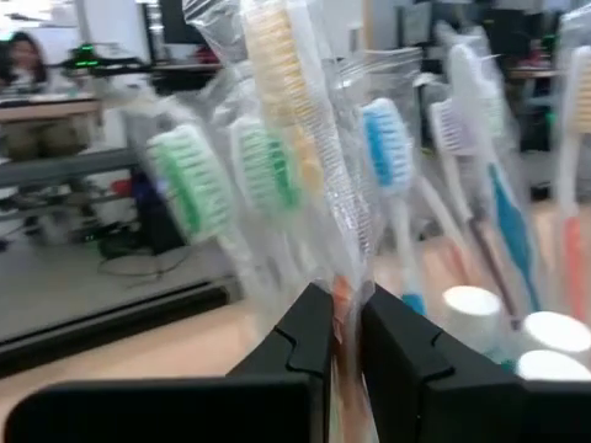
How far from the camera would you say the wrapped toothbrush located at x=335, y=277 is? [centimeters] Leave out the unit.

9.3

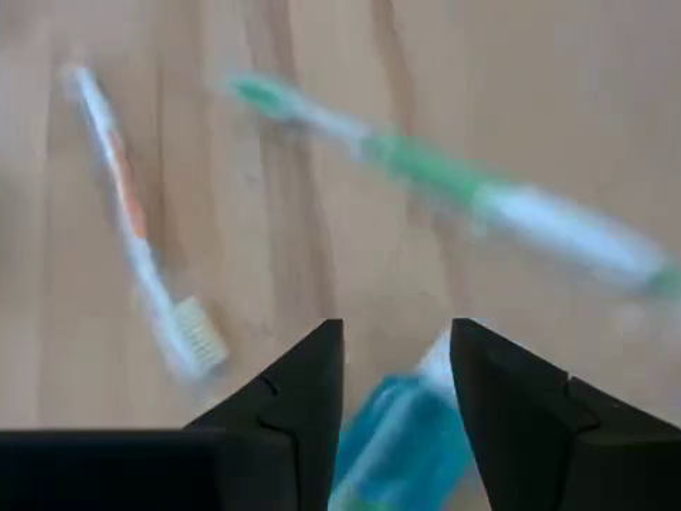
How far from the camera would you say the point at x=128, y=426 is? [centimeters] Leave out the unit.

18.7

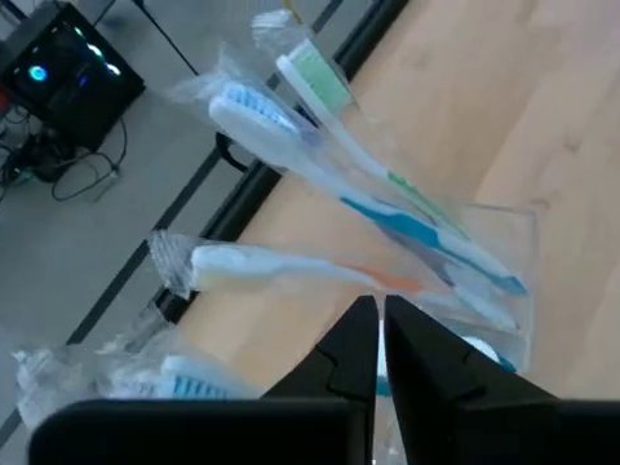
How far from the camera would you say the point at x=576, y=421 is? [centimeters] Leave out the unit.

3.4

